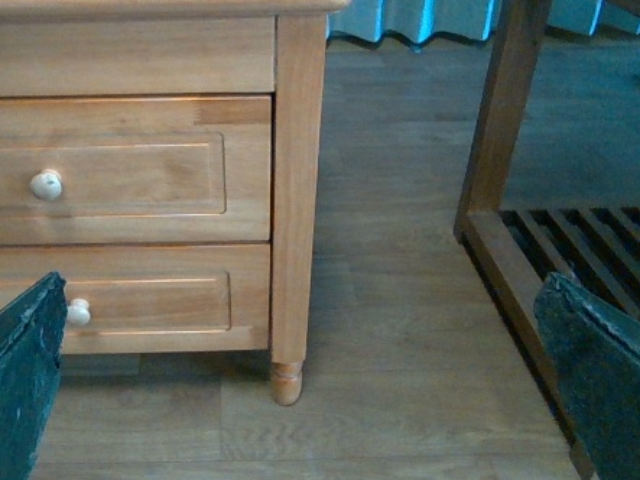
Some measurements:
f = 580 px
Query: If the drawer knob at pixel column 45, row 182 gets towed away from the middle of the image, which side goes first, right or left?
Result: Left
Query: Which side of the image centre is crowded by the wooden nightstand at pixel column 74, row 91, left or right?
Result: Left
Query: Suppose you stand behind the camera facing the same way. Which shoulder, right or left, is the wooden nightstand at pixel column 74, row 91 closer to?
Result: Left
